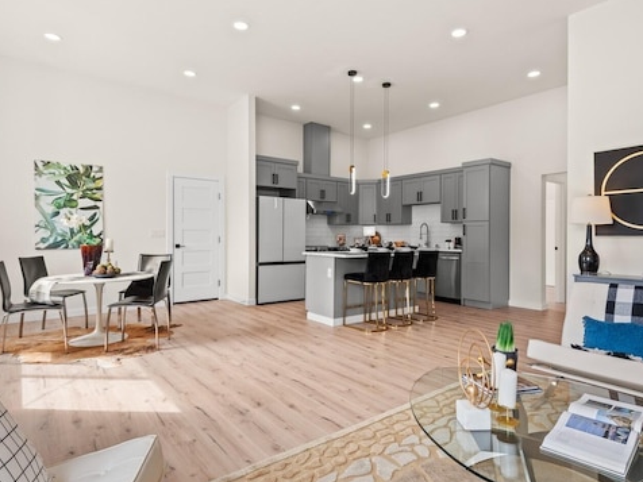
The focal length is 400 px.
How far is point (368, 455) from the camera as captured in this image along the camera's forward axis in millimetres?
2110

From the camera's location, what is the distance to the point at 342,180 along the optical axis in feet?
26.5

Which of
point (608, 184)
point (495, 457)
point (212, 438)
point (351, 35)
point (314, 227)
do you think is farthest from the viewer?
point (314, 227)

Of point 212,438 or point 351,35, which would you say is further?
point 351,35

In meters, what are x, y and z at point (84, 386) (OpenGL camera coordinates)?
(-1.84, -1.13, -3.15)

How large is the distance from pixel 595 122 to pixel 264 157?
475 cm

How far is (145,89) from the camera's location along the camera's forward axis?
20.1 ft

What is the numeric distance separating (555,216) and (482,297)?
2.55 metres

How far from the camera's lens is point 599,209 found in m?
3.50

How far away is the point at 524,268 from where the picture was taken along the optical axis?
249 inches

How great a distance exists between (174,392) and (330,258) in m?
2.59

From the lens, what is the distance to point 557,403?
1.76 meters

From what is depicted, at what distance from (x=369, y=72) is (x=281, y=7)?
1840 mm

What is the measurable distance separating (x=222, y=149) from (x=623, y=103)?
220 inches

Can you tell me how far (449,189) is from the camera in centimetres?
692

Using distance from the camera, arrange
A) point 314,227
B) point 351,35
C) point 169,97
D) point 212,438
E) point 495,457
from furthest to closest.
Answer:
point 314,227, point 169,97, point 351,35, point 212,438, point 495,457

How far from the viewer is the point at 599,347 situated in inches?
110

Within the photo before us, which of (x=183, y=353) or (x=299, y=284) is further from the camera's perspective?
(x=299, y=284)

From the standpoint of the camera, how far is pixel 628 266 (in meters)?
3.66

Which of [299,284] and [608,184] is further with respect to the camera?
[299,284]

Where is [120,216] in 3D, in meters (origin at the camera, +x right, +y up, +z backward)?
(-2.97, 0.36, -5.95)

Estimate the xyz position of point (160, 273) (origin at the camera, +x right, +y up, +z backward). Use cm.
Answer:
(-170, -34, -425)

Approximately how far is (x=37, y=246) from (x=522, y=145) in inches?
284
